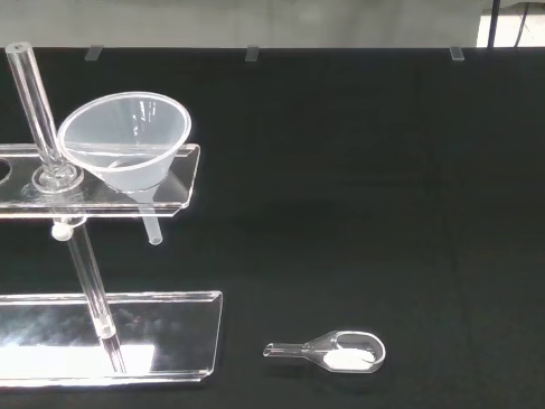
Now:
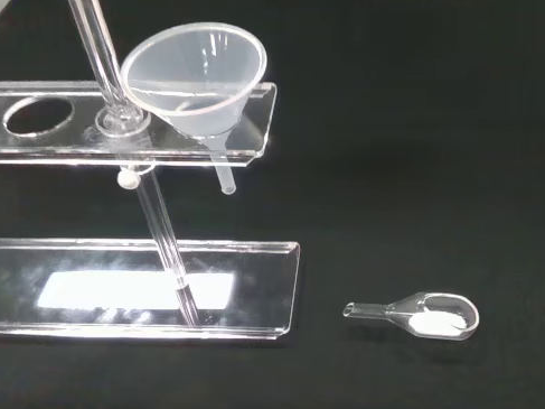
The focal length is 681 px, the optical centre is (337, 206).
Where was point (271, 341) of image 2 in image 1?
[196, 383]
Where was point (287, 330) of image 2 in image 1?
[210, 371]
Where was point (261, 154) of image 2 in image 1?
[186, 205]
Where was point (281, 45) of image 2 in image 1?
[206, 113]
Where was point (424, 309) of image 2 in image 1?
[337, 346]
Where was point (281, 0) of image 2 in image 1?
[205, 71]
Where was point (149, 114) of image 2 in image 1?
[82, 172]
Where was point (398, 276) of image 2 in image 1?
[314, 318]
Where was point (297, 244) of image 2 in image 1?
[220, 293]
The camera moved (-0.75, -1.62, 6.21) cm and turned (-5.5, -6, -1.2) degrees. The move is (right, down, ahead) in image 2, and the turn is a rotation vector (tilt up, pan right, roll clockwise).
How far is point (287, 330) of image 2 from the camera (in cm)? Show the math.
Same point in image 1: (210, 371)
Lens distortion: small
Corrected for the turn = (210, 371) rotated by (5.5, 6, 1.2) degrees = (282, 299)
Disparity in y = 299 - 330 = -31 px
Pixels from centre = 299 - 206 = 93 px
Depth = (focal length · move down - pixels from centre · move ahead) / disparity = (681 · (-1.62) - 93 · 6.21) / (-31) = (-1103.22 - 577.53) / (-31) = -1680.75 / (-31) = 54.2 cm
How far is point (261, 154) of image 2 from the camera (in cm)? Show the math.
Same point in image 1: (186, 205)
Lens distortion: small
Corrected for the turn = (186, 205) rotated by (5.5, 6, 1.2) degrees = (260, 138)
Disparity in y = 138 - 154 = -16 px
Pixels from centre = 138 - 206 = -68 px
Depth = (focal length · move down - pixels from centre · move ahead) / disparity = (681 · (-1.62) - (-68) · 6.21) / (-16) = (-1103.22 - (-422.28)) / (-16) = -680.94 / (-16) = 42.6 cm
